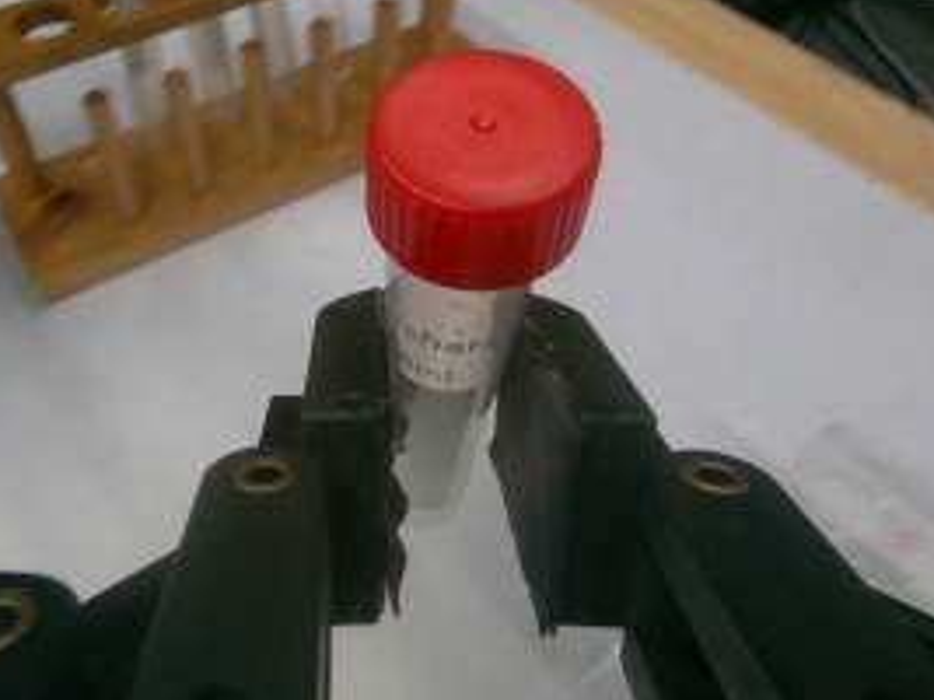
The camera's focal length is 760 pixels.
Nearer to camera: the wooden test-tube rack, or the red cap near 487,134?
The red cap
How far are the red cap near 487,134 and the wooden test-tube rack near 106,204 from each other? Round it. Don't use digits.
Twenty-eight centimetres
